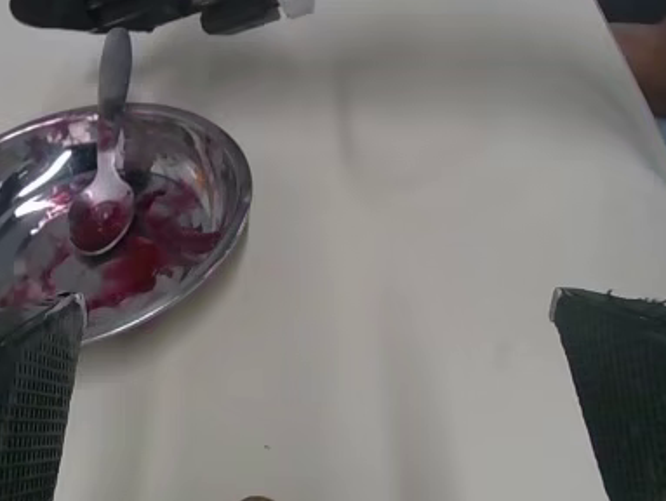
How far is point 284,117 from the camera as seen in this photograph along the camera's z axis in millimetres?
327

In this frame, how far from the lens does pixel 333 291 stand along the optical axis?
9.83 inches

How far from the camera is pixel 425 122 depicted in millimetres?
321

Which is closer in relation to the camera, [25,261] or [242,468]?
[242,468]

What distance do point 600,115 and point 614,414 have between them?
261mm

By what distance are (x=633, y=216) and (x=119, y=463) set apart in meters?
0.209

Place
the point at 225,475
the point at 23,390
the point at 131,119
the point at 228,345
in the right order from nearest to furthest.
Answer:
the point at 23,390
the point at 225,475
the point at 228,345
the point at 131,119

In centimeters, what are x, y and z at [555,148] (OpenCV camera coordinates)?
(9.5, -4.3, 30.5)

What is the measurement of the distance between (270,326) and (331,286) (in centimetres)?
2.8

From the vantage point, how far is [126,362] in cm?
22.9

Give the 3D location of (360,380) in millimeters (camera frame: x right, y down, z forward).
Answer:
(8, 42, 222)

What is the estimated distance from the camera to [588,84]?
1.114 feet

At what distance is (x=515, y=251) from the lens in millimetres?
261

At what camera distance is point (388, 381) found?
222 millimetres

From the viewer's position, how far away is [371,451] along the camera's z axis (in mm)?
205

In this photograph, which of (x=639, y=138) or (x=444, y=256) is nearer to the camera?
(x=444, y=256)

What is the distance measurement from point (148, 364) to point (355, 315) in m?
0.073

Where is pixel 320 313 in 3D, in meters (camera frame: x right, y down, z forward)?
(-0.005, 0.023, 0.242)

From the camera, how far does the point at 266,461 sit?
203mm

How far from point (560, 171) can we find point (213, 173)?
0.473 ft

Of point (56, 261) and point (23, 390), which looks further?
point (56, 261)

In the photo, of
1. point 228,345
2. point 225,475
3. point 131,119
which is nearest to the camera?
point 225,475

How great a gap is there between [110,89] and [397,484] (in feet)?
0.691
